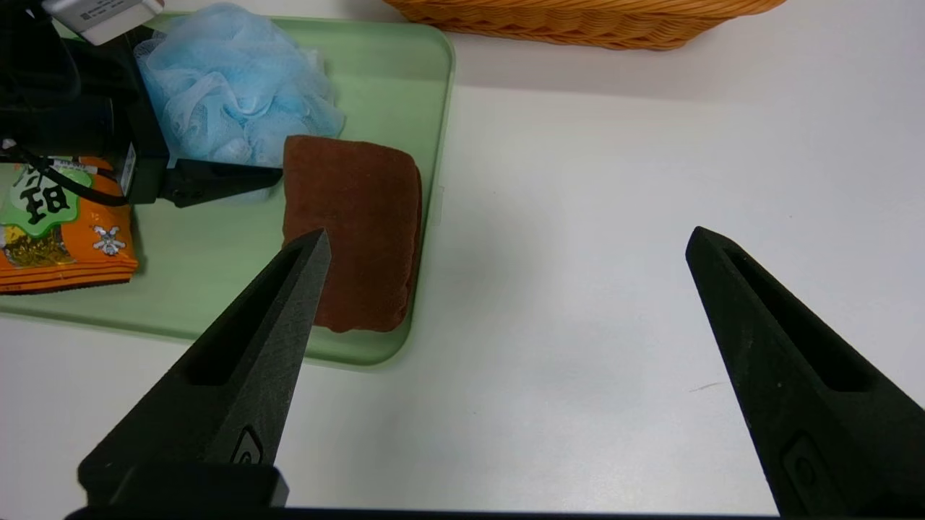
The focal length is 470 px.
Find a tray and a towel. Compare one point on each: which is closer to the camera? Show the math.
Tray: pixel (207, 244), depth ≈ 35.9 cm
Towel: pixel (351, 181), depth ≈ 29.5 cm
Depths: 29.5 < 35.9
Answer: towel
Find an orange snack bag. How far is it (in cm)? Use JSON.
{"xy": [66, 237], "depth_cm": 32.9}
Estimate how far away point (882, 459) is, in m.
0.06
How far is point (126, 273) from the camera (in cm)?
33.7
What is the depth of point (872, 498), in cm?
6.1
